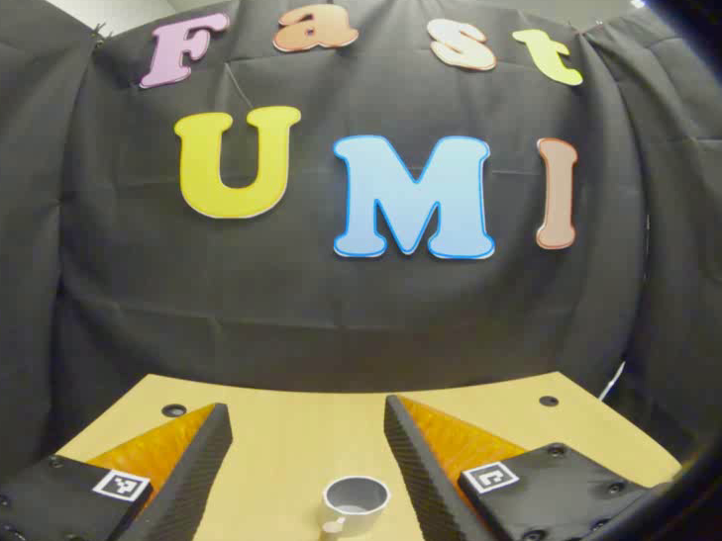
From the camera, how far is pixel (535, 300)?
about 30.8 inches
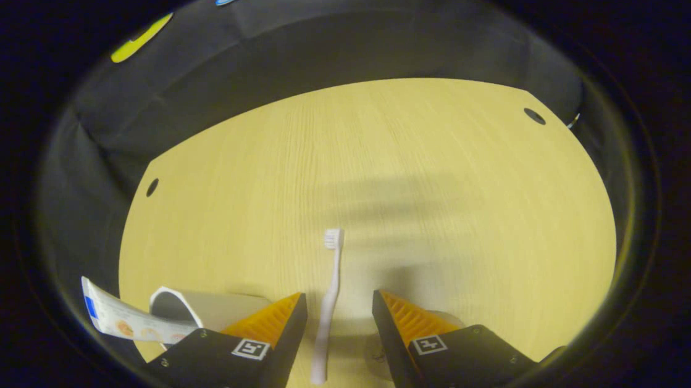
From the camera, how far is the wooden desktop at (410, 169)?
about 8.9 inches
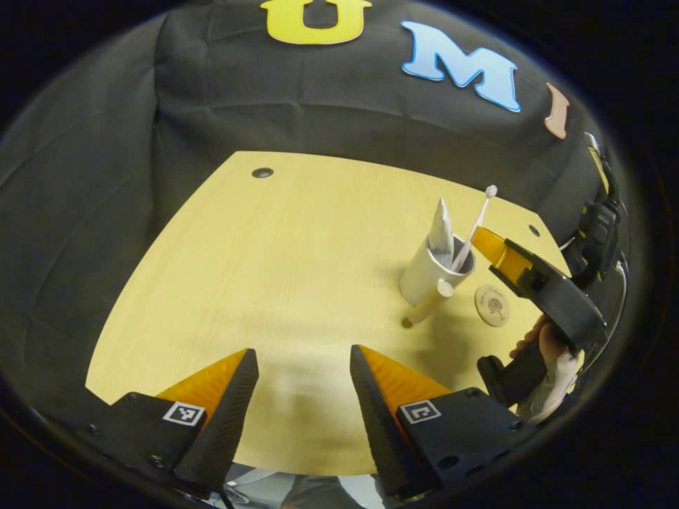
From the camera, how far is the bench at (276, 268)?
about 15.0 inches
